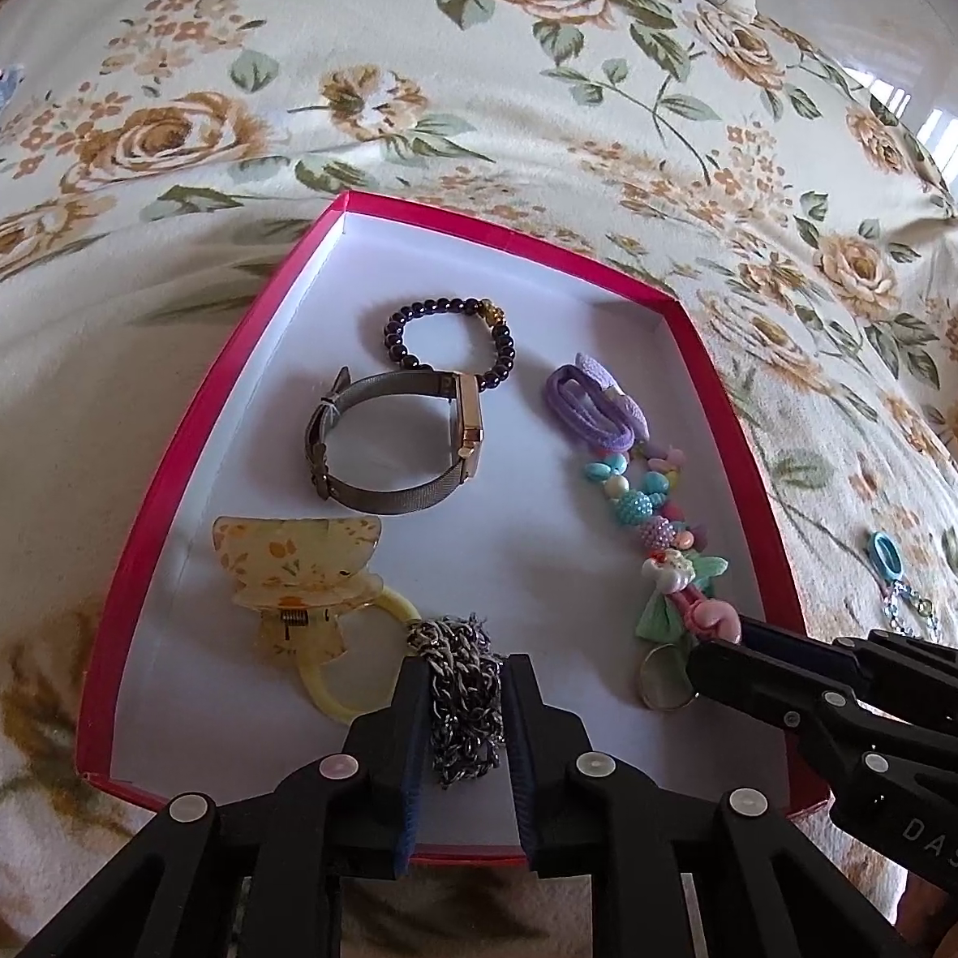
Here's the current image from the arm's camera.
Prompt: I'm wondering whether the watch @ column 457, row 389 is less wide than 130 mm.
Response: yes

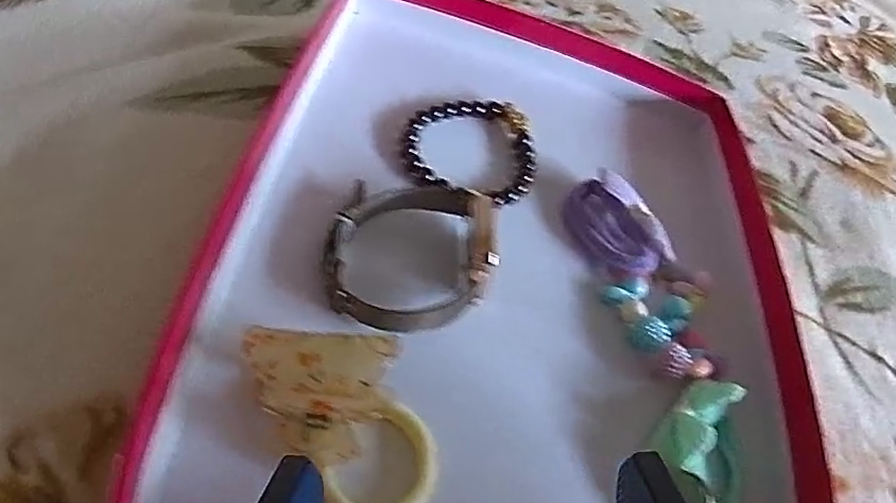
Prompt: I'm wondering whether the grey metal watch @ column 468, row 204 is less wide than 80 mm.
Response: yes

